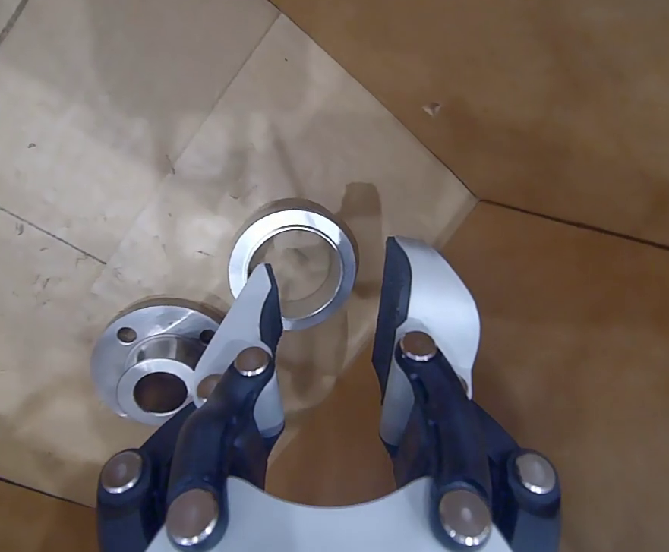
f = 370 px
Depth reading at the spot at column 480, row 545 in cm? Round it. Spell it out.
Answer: Six centimetres.
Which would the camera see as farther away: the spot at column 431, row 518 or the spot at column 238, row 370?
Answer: The spot at column 238, row 370.
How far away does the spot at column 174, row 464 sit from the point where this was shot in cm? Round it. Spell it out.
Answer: Seven centimetres.
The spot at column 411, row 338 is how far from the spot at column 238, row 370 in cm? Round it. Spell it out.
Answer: Four centimetres.
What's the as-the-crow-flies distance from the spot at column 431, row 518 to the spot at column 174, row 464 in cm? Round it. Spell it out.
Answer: Five centimetres.
